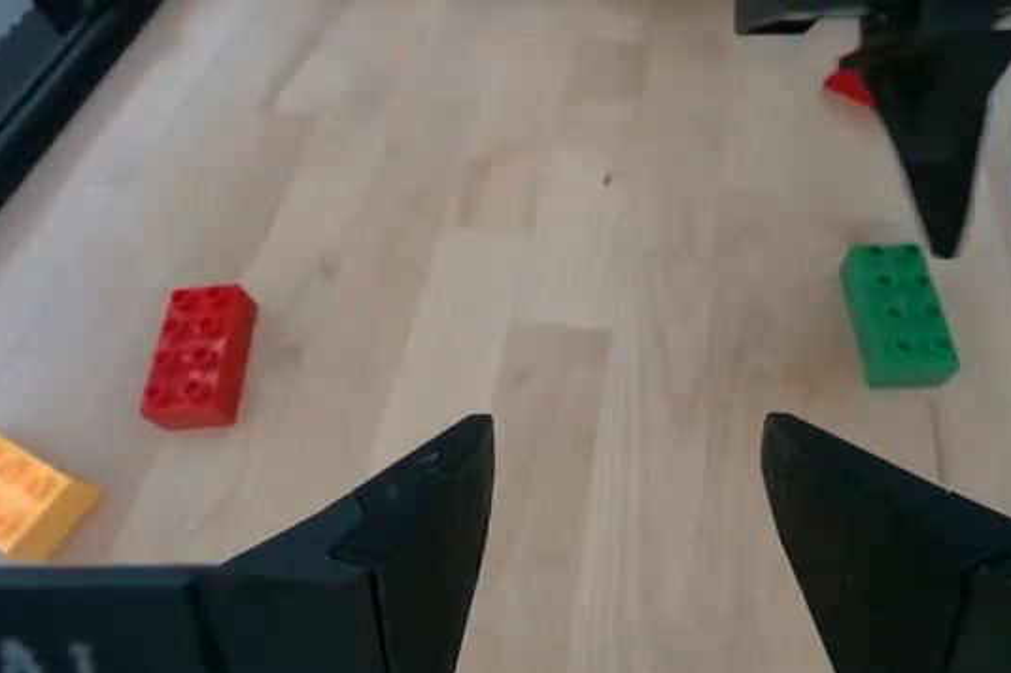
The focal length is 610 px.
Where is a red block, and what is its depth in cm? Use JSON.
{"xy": [195, 384], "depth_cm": 26.2}
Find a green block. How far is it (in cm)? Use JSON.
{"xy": [900, 327], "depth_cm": 26.1}
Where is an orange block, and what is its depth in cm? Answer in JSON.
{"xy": [27, 503], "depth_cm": 24.0}
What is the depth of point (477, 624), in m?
0.229
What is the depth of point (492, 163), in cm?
34.4
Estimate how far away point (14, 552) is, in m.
0.235
